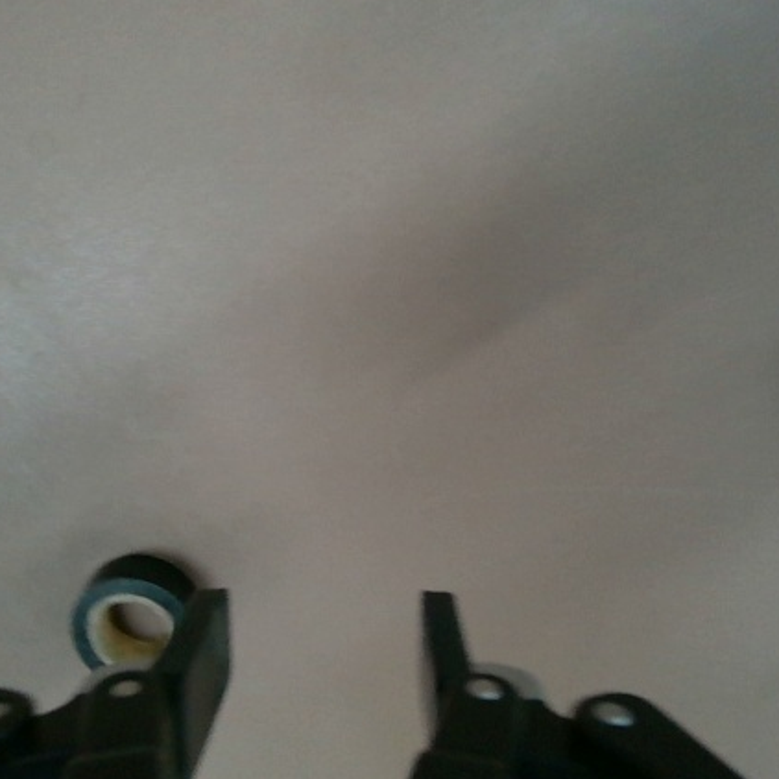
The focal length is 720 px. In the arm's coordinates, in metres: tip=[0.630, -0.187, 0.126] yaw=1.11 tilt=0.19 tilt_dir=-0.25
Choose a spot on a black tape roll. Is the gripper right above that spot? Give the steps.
Black tape roll: at (131, 611)
Going straight down, the gripper lands at: (328, 459)
Error right in the picture: about -0.087 m
Error up in the picture: about -0.068 m
Picture right, in the arm's axes = (cos(yaw), sin(yaw)) = (cos(1.11), sin(1.11)) = (0.445, 0.896)
Picture up, in the arm's axes = (-sin(yaw), cos(yaw)) = (-0.896, 0.445)
Move = error right * picture right + error up * picture up = -0.087 * (0.445, 0.896) + (-0.068) * (-0.896, 0.445) = (0.022, -0.108) m
Goal = tip + move = (0.630, -0.187) + (0.022, -0.108) = (0.652, -0.295) m
Length of the move = sqrt(0.022^2 + (-0.108)^2) = 0.110 m
Lined up (within 0.02 m)? 0.110 >= 0.02, so no
